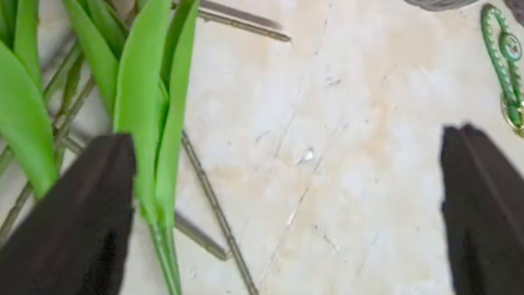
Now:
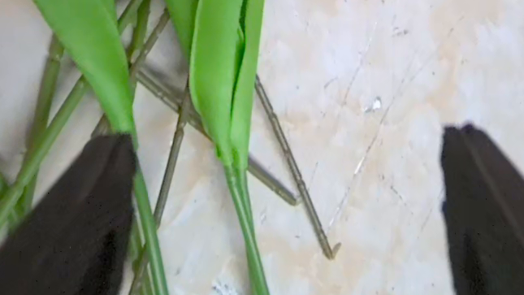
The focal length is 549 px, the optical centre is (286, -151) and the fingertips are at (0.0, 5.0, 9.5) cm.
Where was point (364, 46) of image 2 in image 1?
[296, 98]
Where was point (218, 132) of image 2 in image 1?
[142, 192]
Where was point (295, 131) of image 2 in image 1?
[226, 186]
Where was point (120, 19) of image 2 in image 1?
[48, 87]
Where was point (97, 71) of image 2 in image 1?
[22, 139]
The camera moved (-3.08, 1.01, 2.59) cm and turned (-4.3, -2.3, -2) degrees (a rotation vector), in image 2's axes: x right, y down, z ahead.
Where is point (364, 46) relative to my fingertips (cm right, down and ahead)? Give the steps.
Same point in image 1: (296, 98)
Lens distortion: small
Corrected for the turn = (296, 98) rotated by (4.3, 2.3, 2) degrees = (310, 51)
Shift in x = 310 - 364 = -54 px
Pixels from centre = 310 - 286 = 24 px
Depth = (focal length * move right - pixels from centre * move ahead) / shift = (549 * (-3.08) - 24 * 2.59) / (-54) = (-1690.92 - 62.16) / (-54) = -1753.08 / (-54) = 32.5 cm
Right of the camera ~ 4.6 cm
Down from the camera ~ 10.9 cm
From the fingertips = (right, down, depth) - fingertips = (4.6, 10.9, 32.5) - (0.0, 5.0, 9.5) = (4.6, 5.9, 23.0) cm
Between the fingers? no
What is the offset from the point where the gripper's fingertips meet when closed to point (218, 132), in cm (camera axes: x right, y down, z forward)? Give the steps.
Same point in image 1: (142, 192)
Lens distortion: small
Corrected for the turn = (142, 192) rotated by (4.3, 2.3, 2) degrees = (160, 130)
Shift in x = 160 - 218 = -58 px
Pixels from centre = 160 - 286 = -126 px
Depth = (focal length * move right - pixels from centre * move ahead) / shift = (549 * (-3.08) - (-126) * 2.59) / (-58) = (-1690.92 - (-326.34)) / (-58) = -1364.58 / (-58) = 23.5 cm
Right of the camera ~ -2.9 cm
Down from the camera ~ 11.3 cm
From the fingertips = (right, down, depth) - fingertips = (-2.9, 11.3, 23.5) - (0.0, 5.0, 9.5) = (-2.9, 6.3, 14.0) cm
Between the fingers? no
